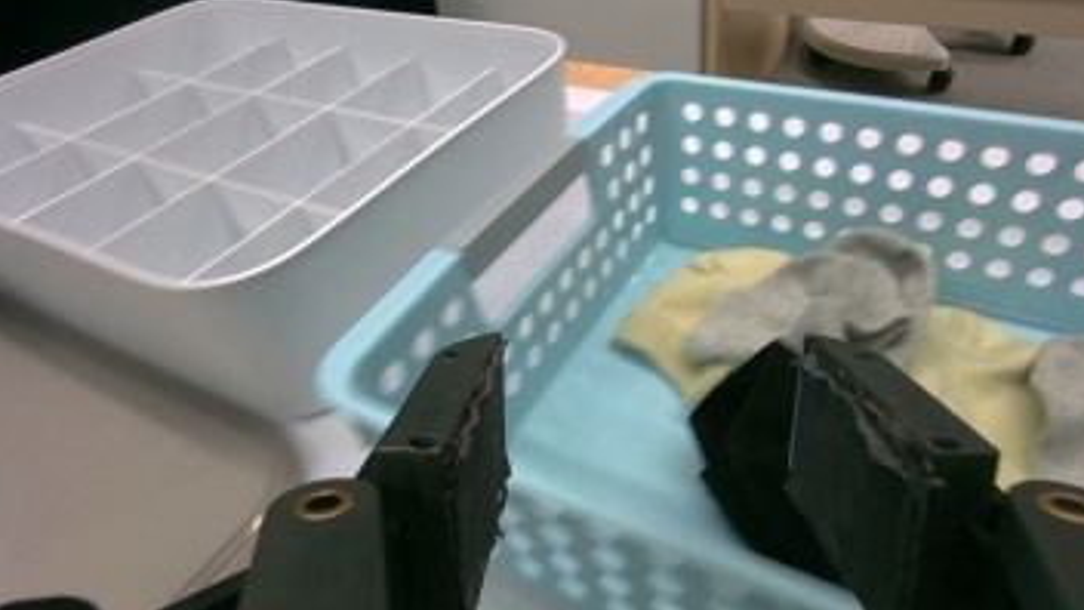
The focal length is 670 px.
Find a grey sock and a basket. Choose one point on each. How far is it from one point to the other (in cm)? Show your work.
Grey sock: at (851, 294), depth ≈ 23.7 cm
Basket: at (1076, 220), depth ≈ 24.4 cm
Gap across the image ≈ 9.0 cm
Depth gap = 24.4 − 23.7 = 0.7 cm
Total distance = √(gap across the image² + depth gap²) = √(9.0² + 0.7²) = 9.0 cm
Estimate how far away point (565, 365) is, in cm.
27.9
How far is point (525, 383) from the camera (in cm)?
25.6
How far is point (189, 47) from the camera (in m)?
0.464
